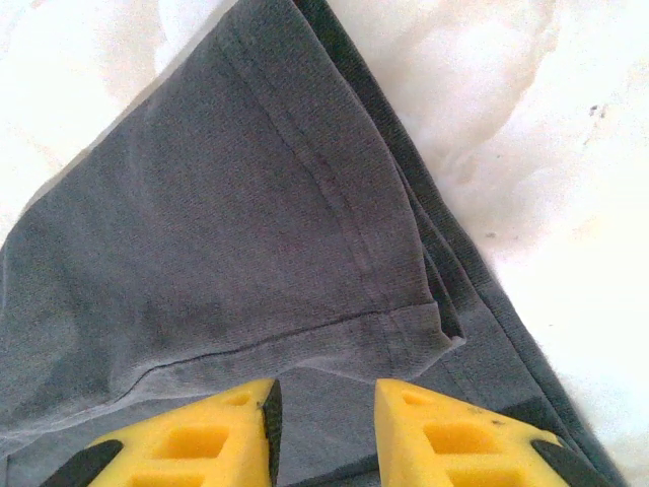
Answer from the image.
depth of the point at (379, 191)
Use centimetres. 11.0
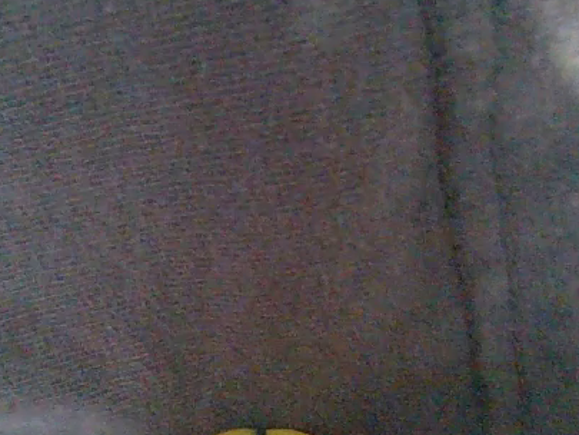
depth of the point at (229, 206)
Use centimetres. 7.9
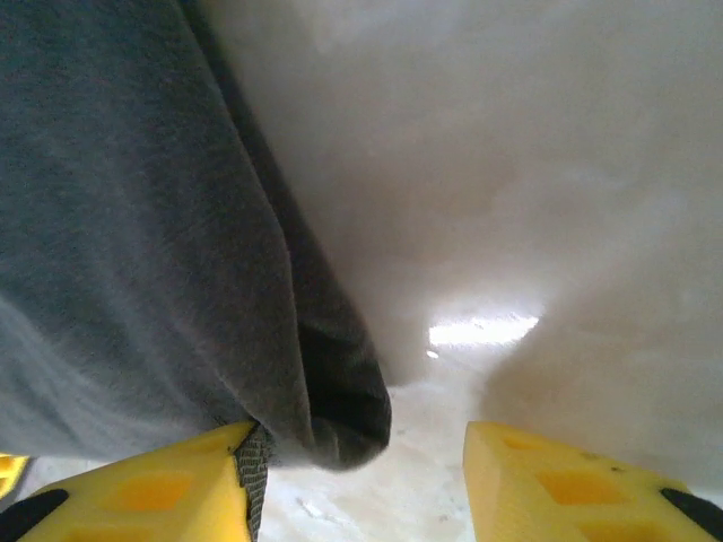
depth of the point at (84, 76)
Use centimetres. 8.3
